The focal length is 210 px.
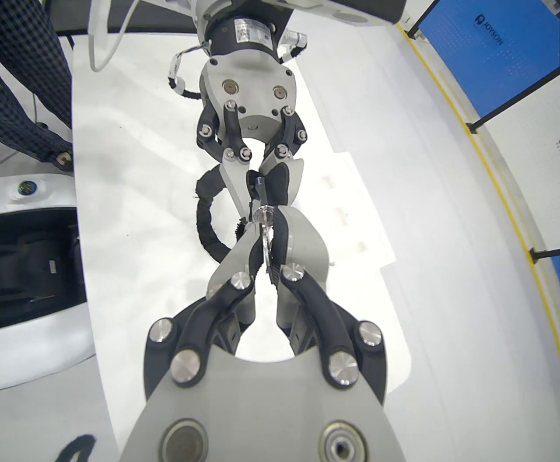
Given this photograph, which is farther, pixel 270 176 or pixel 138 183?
pixel 138 183

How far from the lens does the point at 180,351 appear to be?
61 millimetres

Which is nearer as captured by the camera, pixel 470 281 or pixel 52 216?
pixel 52 216

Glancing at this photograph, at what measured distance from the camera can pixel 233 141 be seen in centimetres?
15.3

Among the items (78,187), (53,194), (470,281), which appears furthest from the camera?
(470,281)

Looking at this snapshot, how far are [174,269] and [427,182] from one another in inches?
79.61

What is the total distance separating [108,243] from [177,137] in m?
0.260

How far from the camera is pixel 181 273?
390 millimetres

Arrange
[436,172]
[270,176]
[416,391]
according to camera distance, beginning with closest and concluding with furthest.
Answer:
[270,176] < [416,391] < [436,172]

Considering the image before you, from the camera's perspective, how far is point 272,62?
162 mm

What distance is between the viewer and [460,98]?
2.410m

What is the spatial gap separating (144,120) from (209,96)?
15.91 inches

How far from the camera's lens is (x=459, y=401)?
1124 millimetres

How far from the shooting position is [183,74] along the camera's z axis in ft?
1.700

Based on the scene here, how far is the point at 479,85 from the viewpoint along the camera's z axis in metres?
2.169

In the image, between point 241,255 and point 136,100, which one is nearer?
point 241,255

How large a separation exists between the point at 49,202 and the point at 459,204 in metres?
2.583

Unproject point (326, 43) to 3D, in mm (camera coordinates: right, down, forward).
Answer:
(537, -1690, 1887)

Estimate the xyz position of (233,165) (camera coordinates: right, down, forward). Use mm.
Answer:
(-29, -42, 159)

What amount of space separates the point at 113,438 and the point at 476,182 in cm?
319.3

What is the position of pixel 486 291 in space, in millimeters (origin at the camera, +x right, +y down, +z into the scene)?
(1714, 555, 1490)

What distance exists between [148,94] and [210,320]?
1.903 ft

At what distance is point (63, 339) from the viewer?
50.4 cm
